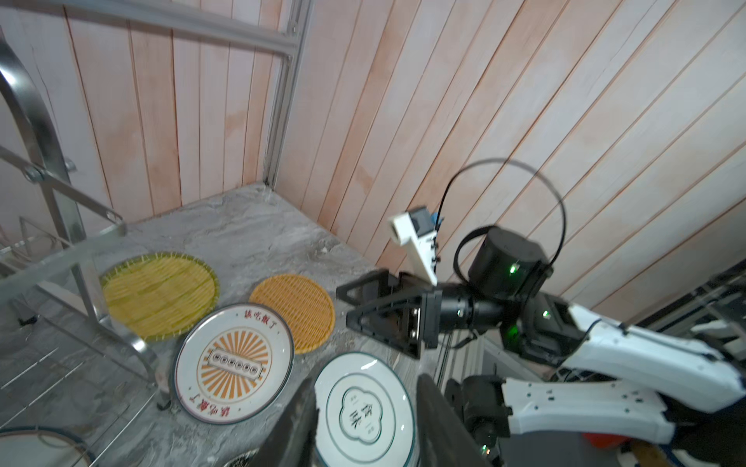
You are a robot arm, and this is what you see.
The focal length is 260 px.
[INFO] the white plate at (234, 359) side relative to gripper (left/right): Left
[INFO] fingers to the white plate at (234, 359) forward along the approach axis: 9.7 in
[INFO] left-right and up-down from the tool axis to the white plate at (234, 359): Left by 8.7 in, then down by 11.0 in
